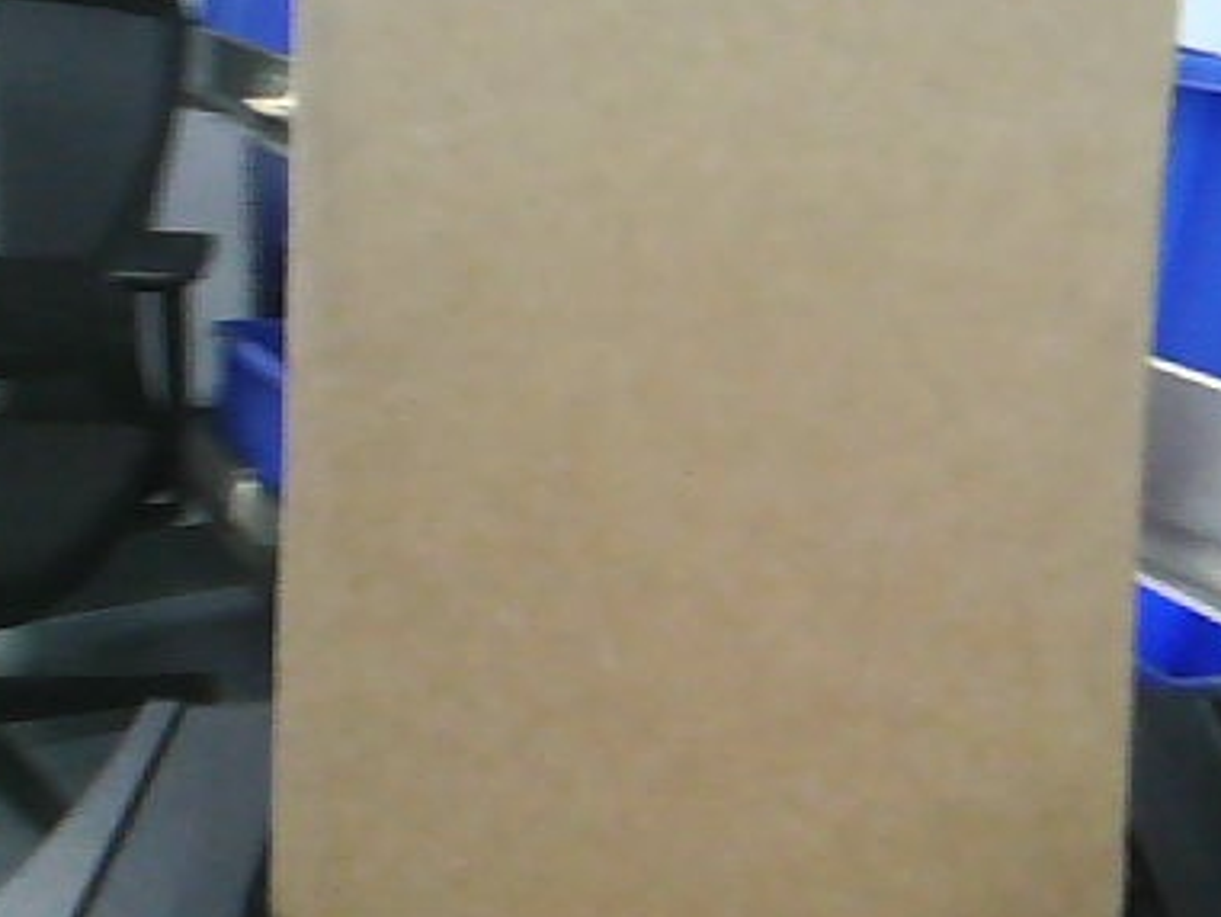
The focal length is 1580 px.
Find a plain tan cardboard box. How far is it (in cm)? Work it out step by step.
Pixel: (722, 424)
Opposite edges: (291, 413), (1137, 425)
Size in the image = sqrt((1137 - 291)^2 + (425 - 413)^2) = 846 px
True size ≈ 4.7 cm
Depth = focal length * true size / size in the image = 1580 * 4.7 / 846 = 8.8 cm
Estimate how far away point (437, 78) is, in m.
0.085
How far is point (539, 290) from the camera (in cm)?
8.6
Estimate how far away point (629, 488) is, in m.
0.087
